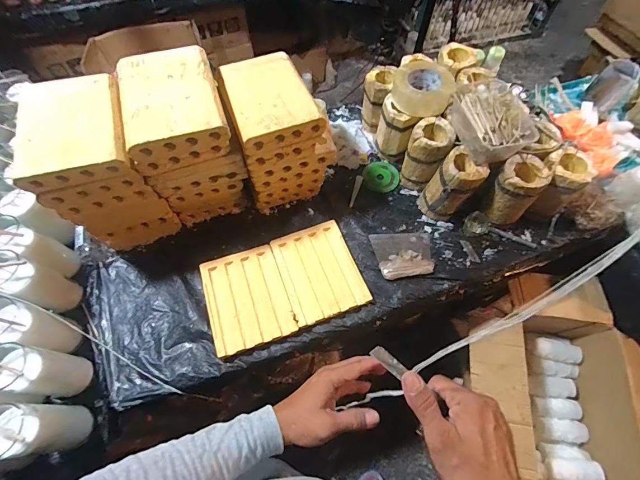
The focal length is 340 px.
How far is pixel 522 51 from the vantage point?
210.0 cm

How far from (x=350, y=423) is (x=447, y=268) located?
0.455 m

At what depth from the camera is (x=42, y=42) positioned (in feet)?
4.192

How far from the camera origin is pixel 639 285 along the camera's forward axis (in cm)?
80.5

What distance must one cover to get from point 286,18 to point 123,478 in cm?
210.6

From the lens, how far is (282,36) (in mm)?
1914

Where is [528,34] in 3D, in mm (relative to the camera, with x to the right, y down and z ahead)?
(1301, -1283, 2115)

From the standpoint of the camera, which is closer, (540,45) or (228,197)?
(228,197)

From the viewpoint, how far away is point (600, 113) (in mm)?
967

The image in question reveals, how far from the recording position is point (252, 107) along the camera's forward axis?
0.612 meters

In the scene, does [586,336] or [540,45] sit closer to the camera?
[586,336]

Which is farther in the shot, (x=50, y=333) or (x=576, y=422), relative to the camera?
(x=576, y=422)

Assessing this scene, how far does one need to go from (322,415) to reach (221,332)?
1.083ft

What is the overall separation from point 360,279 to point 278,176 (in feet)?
0.905

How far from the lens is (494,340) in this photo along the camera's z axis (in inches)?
32.17

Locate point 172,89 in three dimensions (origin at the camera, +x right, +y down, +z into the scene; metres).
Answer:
(-0.252, -0.257, 0.577)

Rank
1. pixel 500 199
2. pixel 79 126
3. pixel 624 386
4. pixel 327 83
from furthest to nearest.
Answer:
pixel 327 83 > pixel 624 386 > pixel 500 199 > pixel 79 126

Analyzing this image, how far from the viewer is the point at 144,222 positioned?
70.7cm

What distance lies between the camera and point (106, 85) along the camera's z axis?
2.033 feet

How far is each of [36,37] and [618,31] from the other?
2.588 metres

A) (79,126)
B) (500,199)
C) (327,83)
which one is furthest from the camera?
(327,83)

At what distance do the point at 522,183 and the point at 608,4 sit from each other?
1873 mm

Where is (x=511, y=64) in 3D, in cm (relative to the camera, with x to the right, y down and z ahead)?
(116.5, -107.3, 206.7)
